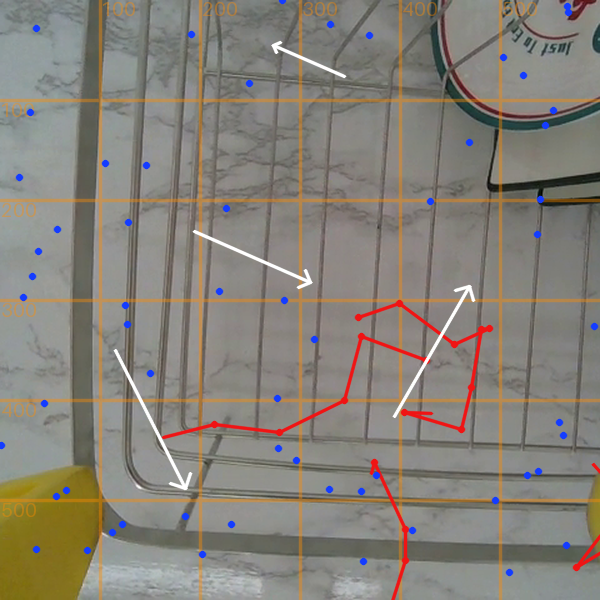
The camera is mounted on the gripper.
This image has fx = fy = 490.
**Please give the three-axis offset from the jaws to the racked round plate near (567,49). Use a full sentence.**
In the end effector's own frame, reaching the racked round plate near (567,49) takes a move of 9.8 centimeters to the right, 8.4 centimeters up and 17.7 centimeters forward.

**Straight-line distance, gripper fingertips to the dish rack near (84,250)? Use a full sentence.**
From the end effector fingertips to the dish rack near (84,250) it is 14.0 centimeters.

